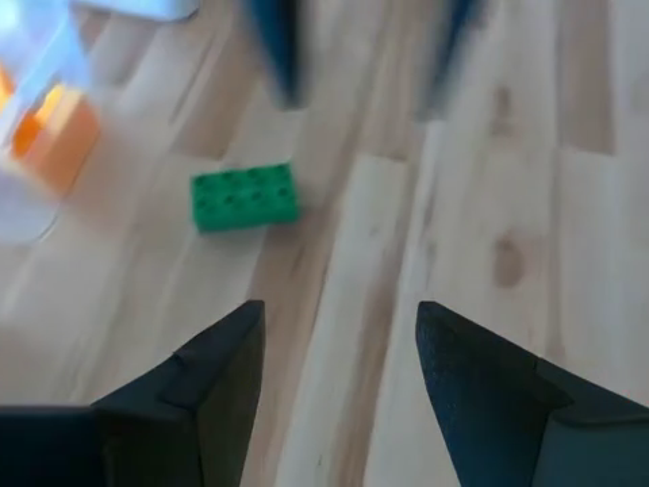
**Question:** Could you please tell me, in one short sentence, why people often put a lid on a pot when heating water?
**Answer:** A lid keeps the heat in, so the water boils sooner.

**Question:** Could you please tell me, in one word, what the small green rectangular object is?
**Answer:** Brick

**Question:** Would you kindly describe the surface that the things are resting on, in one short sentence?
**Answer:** They are resting on a light wooden surface made of joined strips.

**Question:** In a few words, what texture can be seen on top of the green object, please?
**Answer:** Rows of small round studs

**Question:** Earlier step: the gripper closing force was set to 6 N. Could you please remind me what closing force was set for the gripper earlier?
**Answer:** 6 N

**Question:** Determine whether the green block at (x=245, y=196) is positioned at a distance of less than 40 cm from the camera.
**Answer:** yes

